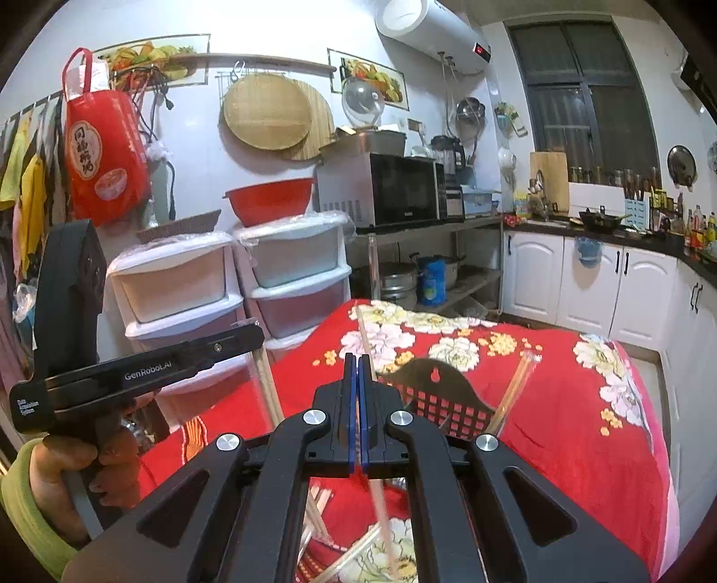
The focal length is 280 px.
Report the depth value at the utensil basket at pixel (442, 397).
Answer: 272 millimeters.
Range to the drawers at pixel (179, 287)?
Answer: It's about 584 millimeters away.
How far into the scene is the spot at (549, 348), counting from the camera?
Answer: Looks like 472 millimeters.
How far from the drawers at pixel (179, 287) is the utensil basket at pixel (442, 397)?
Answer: Straight line: 628 millimeters.
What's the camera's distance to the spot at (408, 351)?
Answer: 554 millimeters or so.
